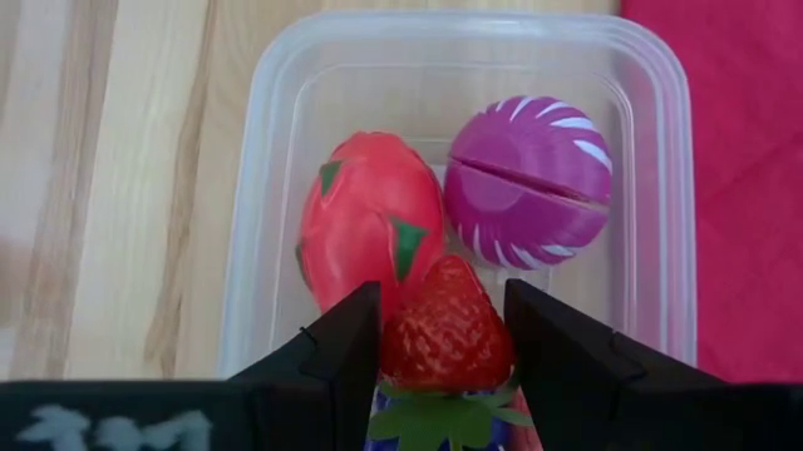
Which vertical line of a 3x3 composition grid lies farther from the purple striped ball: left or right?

left

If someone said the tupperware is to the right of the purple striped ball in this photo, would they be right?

no

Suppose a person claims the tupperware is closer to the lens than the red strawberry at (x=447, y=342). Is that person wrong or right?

wrong

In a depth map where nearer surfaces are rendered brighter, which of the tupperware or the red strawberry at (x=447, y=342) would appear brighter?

the red strawberry

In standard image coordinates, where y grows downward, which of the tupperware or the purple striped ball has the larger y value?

the purple striped ball

